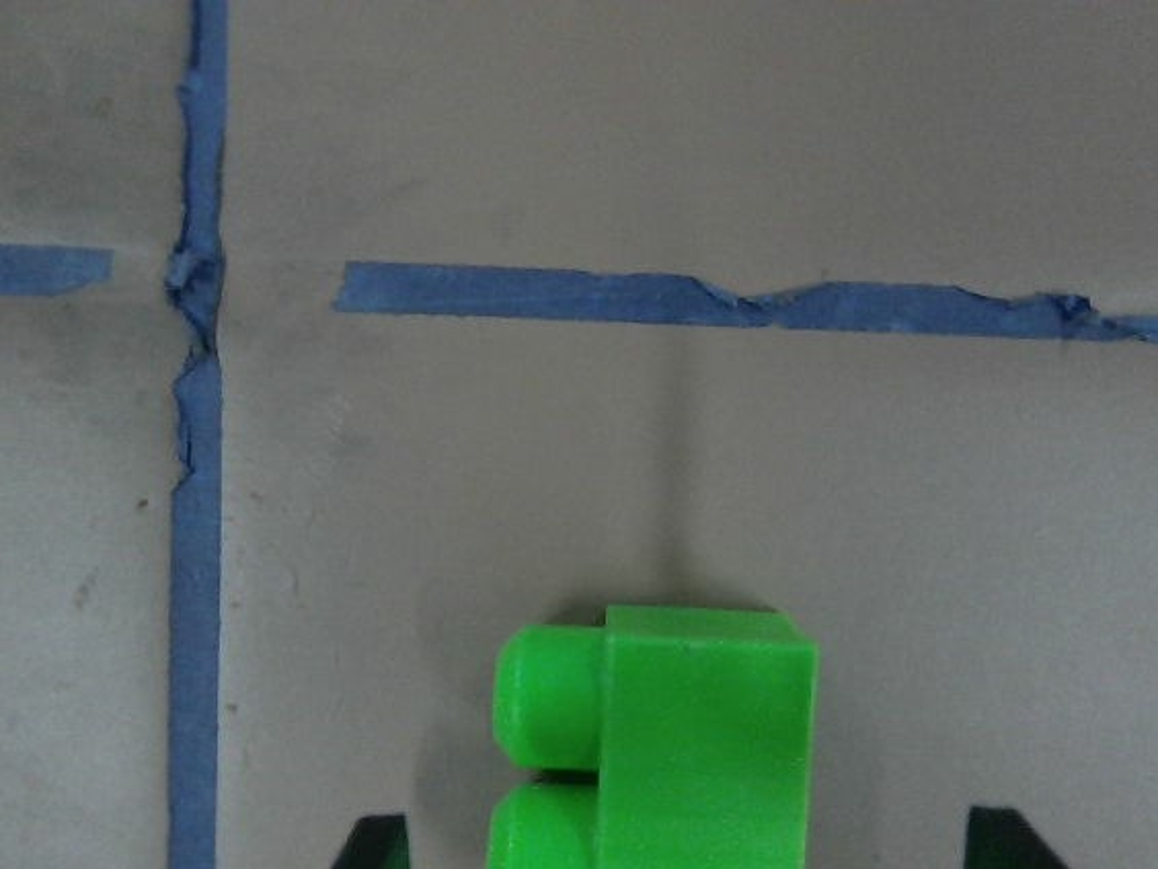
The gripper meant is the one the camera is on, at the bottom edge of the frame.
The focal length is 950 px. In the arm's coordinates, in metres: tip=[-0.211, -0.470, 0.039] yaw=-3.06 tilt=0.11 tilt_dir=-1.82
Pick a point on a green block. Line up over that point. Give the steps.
Green block: pixel (670, 857)
Where the gripper would land: (678, 822)
Error right in the picture ≈ -0.001 m
Error up in the picture ≈ -0.006 m
Picture right, in the arm's axes = (cos(yaw), sin(yaw)) = (cos(-3.06), sin(-3.06)) = (-0.997, -0.082)
Picture up, in the arm's axes = (-sin(yaw), cos(yaw)) = (0.082, -0.997)
Move = error right × picture right + error up × picture up = -0.001 × (-0.997, -0.082) + (-0.006) × (0.082, -0.997) = (0.001, 0.006) m
Goal = tip + move = (-0.211, -0.470) + (0.001, 0.006) = (-0.210, -0.464) m
Length of the move = √(0.001² + 0.006²) = 0.006 m
Lined up before moving (within 0.02 m)? 0.006 < 0.02, so yes
